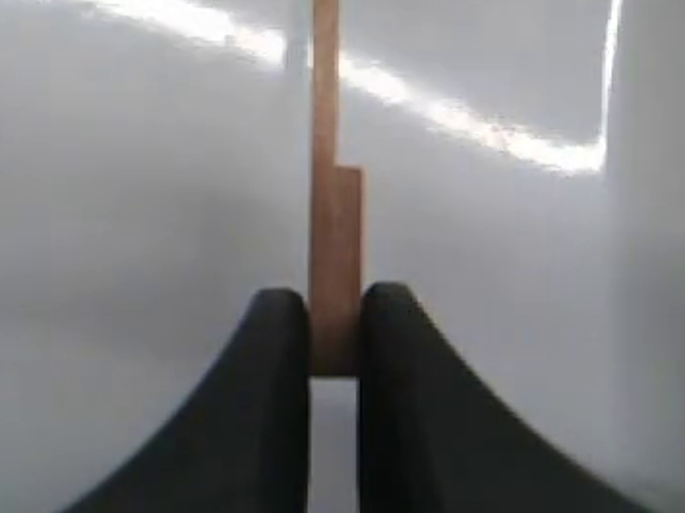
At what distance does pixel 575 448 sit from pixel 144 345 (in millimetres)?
78

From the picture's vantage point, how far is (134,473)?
0.252ft

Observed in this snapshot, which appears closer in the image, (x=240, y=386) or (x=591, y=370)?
(x=240, y=386)

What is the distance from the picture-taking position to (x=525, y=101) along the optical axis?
171 mm

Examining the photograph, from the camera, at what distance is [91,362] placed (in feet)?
0.548

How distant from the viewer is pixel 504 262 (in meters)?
0.173

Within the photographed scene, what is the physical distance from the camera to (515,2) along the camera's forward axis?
0.170m

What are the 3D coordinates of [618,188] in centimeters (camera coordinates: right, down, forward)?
(4.9, -1.2, 17.4)

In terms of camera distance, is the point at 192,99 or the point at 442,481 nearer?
the point at 442,481

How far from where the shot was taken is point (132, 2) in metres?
0.163

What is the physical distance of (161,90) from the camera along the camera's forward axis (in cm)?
16.5

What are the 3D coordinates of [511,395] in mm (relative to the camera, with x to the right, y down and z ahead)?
(30, 24, 174)

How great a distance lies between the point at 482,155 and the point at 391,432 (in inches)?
3.65

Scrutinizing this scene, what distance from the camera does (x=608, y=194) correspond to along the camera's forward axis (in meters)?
0.174

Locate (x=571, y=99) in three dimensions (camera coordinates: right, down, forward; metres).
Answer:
(0.041, -0.028, 0.172)

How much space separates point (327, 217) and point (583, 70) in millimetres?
79

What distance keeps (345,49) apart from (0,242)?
0.069m

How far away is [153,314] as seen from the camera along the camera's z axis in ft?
0.549

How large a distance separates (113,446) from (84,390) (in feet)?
0.035

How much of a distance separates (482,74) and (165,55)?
57 millimetres

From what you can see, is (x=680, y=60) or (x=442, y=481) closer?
(x=442, y=481)
